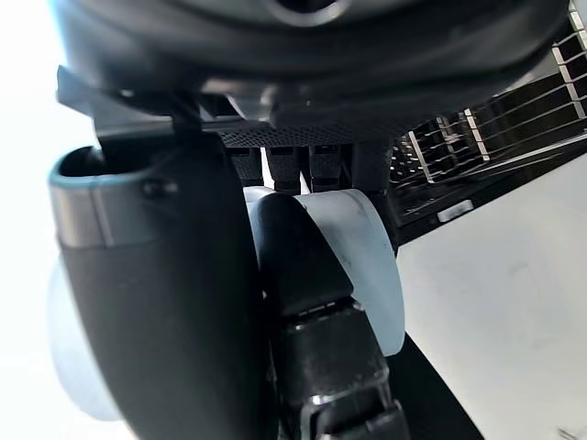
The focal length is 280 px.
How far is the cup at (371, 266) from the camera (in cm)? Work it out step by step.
Real size: about 5.5 cm
Opposite edges: (329, 191), (404, 324)
Apparent size = sqrt((404 - 329)^2 + (324 - 191)^2) = 153 px
Depth = focal length * real size / apparent size = 280 * 5.5 / 153 = 10.1 cm
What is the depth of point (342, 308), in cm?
7.4
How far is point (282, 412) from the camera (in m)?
0.073
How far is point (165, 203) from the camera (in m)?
0.044
